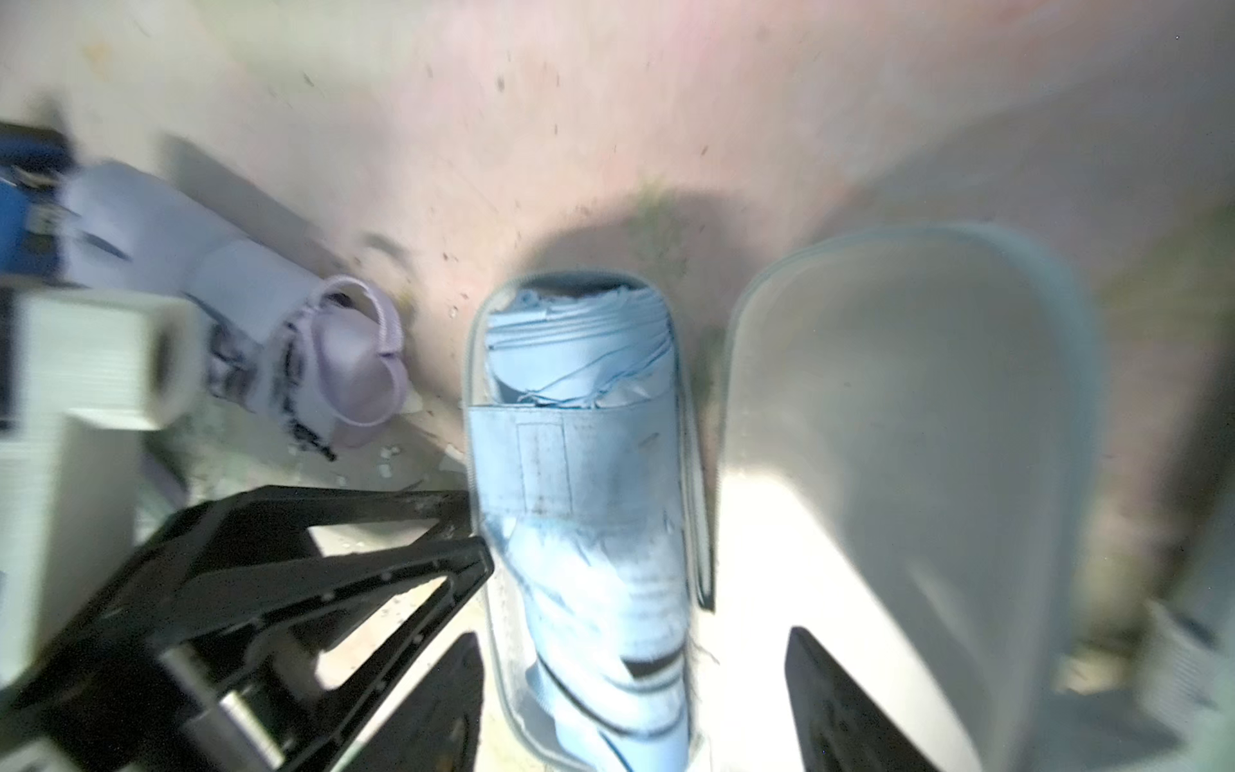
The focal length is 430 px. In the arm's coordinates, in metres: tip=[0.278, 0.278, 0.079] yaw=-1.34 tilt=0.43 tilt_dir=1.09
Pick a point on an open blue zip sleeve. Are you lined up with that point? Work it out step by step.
Open blue zip sleeve: at (579, 464)
Going straight down, the gripper lands at: (663, 565)
Error right in the image ≈ -0.021 m
Error up in the image ≈ 0.030 m
Image right, in the arm's axes = (cos(yaw), sin(yaw)) = (cos(-1.34), sin(-1.34)) = (0.229, -0.973)
Image up, in the arm's axes = (-sin(yaw), cos(yaw)) = (0.973, 0.229)
Move = error right × image right + error up × image up = -0.021 × (0.229, -0.973) + 0.030 × (0.973, 0.229) = (0.024, 0.027) m
Target = tip + move = (0.278, 0.278) + (0.024, 0.027) = (0.302, 0.305) m
Length of the move = √(0.024² + 0.027²) = 0.036 m
Lined up (within 0.02 m)? 0.036 ≥ 0.02, so no
